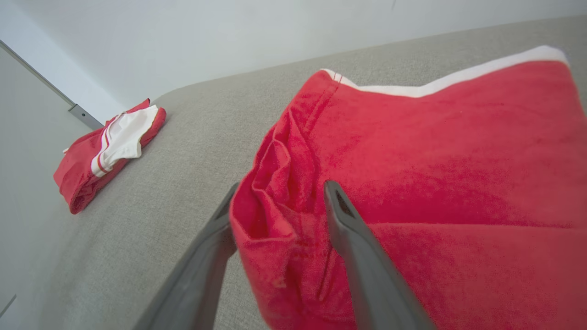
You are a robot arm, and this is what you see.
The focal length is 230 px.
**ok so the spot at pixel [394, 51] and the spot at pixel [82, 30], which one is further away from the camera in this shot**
the spot at pixel [82, 30]

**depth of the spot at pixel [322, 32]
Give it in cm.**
44.5 cm

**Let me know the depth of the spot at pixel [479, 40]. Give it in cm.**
20.3 cm

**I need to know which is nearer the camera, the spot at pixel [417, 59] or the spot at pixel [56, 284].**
the spot at pixel [417, 59]

